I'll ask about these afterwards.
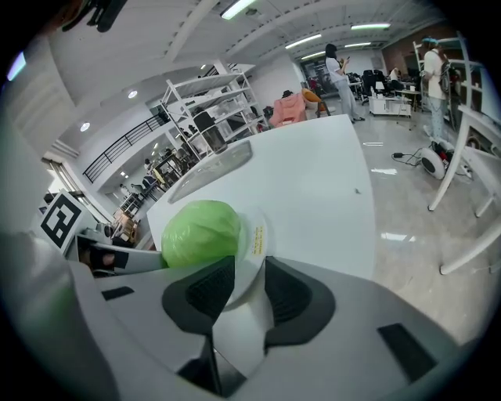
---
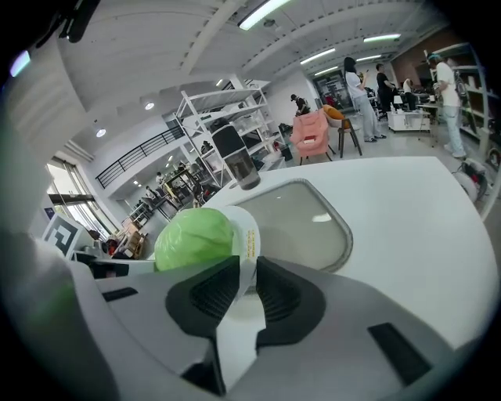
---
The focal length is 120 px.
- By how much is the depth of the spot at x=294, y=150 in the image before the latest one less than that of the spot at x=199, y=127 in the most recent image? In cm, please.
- 131.1 cm
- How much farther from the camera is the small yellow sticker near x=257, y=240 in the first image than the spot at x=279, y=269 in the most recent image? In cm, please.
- 4.7 cm
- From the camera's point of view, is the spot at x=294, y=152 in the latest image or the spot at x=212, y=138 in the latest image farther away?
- The spot at x=294, y=152 in the latest image
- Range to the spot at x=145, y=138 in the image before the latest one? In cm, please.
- Approximately 395.1 cm
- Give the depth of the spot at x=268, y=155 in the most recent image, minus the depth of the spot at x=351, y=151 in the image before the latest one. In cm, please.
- 292.6 cm
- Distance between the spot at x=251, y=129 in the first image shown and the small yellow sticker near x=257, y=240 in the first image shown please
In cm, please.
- Approximately 377.9 cm
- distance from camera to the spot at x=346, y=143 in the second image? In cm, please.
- Approximately 190.6 cm
